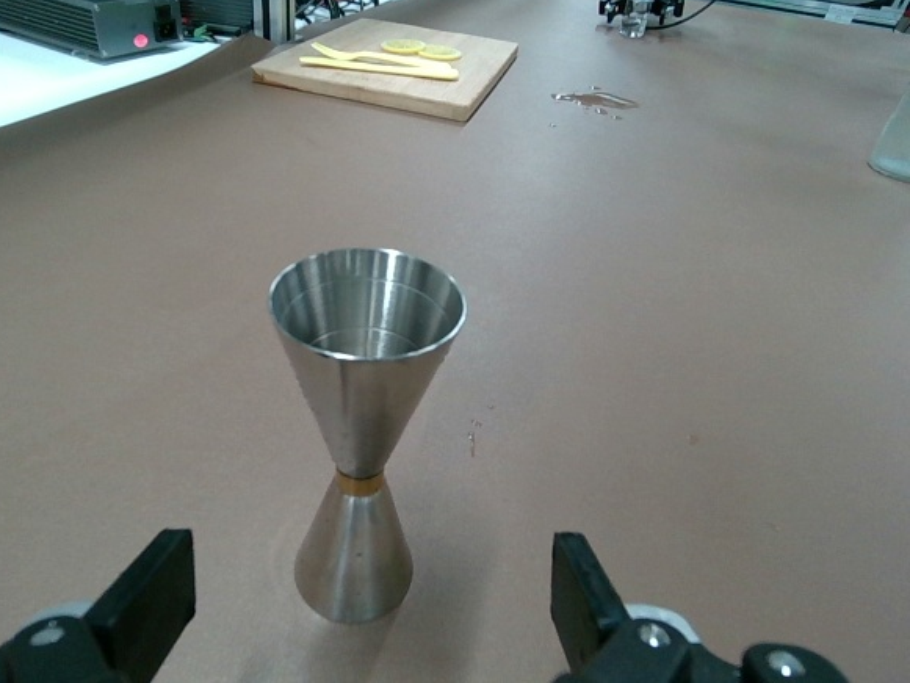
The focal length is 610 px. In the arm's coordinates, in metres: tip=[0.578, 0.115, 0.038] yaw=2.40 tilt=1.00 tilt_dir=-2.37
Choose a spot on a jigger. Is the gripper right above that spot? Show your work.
Jigger: pixel (364, 426)
Spot straight below the gripper: (370, 634)
Offset right in the picture ≈ -0.004 m
Offset up in the picture ≈ 0.011 m
Picture right, in the arm's axes = (cos(yaw), sin(yaw)) = (cos(2.40), sin(2.40)) = (-0.737, 0.675)
Picture up, in the arm's axes = (-sin(yaw), cos(yaw)) = (-0.675, -0.737)
Move = offset right · picture right + offset up · picture up = -0.004 · (-0.737, 0.675) + 0.011 · (-0.675, -0.737) = (-0.004, -0.011) m
Target = tip + move = (0.578, 0.115) + (-0.004, -0.011) = (0.574, 0.104) m
Distance to move = √((-0.004)² + (-0.011)²) = 0.012 m
Lined up (within 0.02 m)? 0.012 < 0.02, so yes
